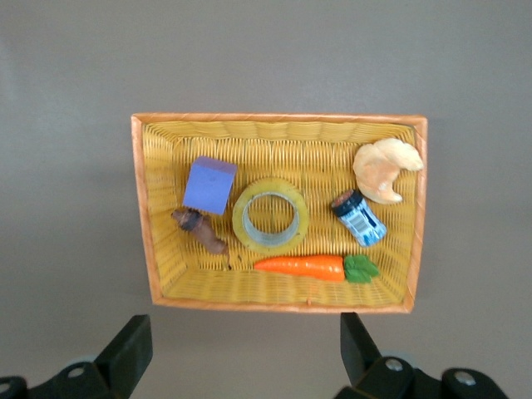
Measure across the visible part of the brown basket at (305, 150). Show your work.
True span ≈ 39.1 cm
Edge pixels: (141, 212), (424, 214)
Apparent span = sqrt((424 - 141)^2 + (214 - 212)^2) = 283 px
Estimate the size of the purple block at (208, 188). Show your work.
True span ≈ 7.4 cm
Edge pixels: (203, 210), (216, 160)
Apparent span = sqrt((216 - 203)^2 + (210 - 160)^2) = 52 px
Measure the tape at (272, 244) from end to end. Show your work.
True span ≈ 11.3 cm
Edge pixels: (270, 178), (270, 254)
Apparent span = 254 - 178 = 76 px
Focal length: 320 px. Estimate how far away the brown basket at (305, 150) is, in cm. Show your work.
Distance = focal length * true span / apparent span = 320 * 39.1 / 283 = 44.2 cm
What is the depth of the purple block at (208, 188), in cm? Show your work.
Distance = focal length * true span / apparent span = 320 * 7.4 / 52 = 45.5 cm
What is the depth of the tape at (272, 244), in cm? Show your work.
Distance = focal length * true span / apparent span = 320 * 11.3 / 76 = 47.6 cm
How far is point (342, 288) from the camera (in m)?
0.50
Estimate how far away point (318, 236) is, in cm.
51.5
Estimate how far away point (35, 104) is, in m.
0.49
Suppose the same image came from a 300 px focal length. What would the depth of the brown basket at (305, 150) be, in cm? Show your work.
Distance = focal length * true span / apparent span = 300 * 39.1 / 283 = 41.4 cm
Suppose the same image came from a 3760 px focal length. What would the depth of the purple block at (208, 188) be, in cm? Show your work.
Distance = focal length * true span / apparent span = 3760 * 7.4 / 52 = 535.1 cm
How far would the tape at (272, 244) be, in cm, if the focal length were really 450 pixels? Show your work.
Distance = focal length * true span / apparent span = 450 * 11.3 / 76 = 66.9 cm
